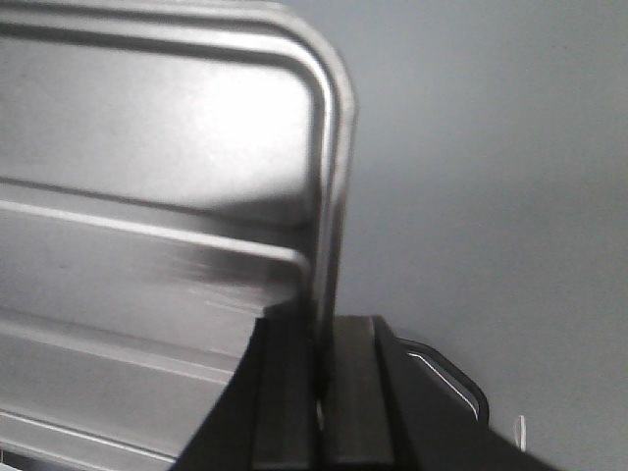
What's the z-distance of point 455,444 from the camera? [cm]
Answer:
That's 6.8 cm.
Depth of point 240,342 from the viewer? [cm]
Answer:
It's 13.8 cm away.
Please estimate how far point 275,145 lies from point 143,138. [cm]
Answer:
About 3.7 cm, straight-line.
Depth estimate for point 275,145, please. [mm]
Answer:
114 mm from the camera.
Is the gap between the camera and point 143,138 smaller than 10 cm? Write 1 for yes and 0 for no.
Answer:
0
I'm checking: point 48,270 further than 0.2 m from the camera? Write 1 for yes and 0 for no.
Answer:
0
